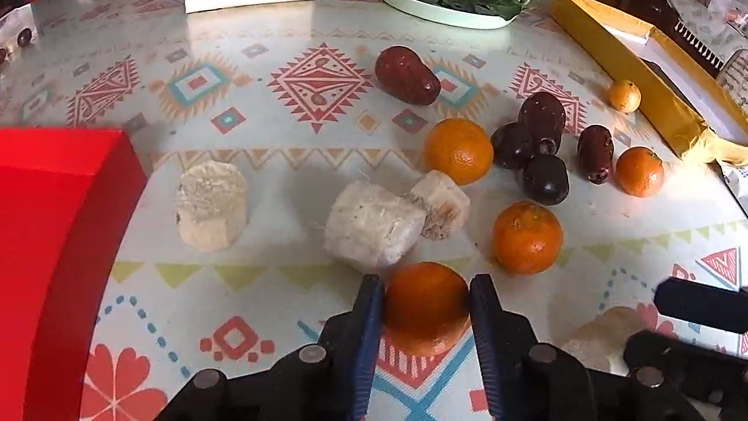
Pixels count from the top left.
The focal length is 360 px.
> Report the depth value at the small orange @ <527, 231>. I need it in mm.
148 millimetres
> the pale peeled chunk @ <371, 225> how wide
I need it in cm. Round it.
3 centimetres
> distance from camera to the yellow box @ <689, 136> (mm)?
264 millimetres
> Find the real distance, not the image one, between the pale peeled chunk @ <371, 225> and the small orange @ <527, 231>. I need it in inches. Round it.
3 inches
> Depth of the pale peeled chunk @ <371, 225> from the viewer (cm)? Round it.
12 centimetres
